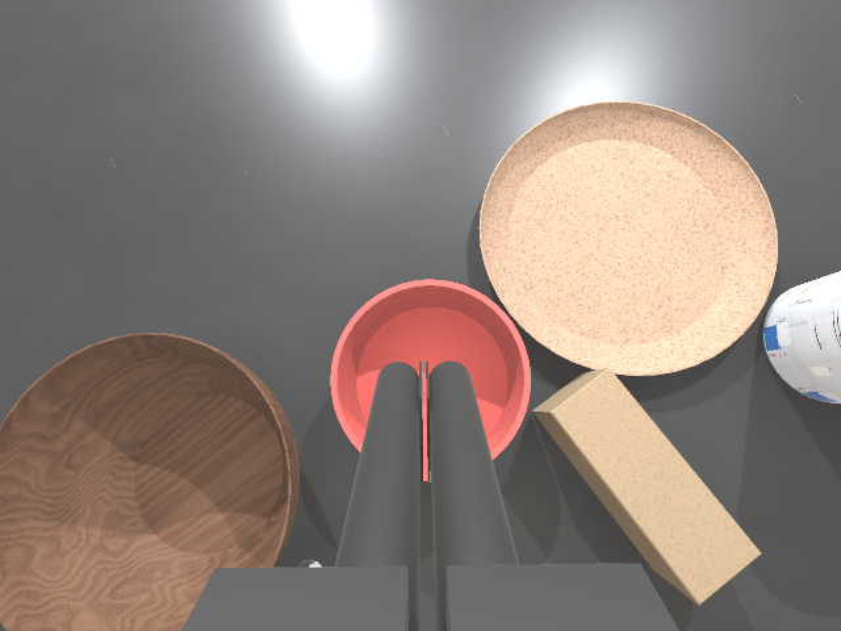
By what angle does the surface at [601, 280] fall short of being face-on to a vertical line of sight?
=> 0°
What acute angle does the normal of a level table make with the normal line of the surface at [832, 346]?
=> 90°
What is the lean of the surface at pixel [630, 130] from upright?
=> 61°
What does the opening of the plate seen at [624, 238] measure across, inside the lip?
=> 18.1 cm
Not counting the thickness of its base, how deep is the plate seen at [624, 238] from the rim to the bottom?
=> 1.4 cm
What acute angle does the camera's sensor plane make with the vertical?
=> 78°
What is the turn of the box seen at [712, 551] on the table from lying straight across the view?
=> 54°
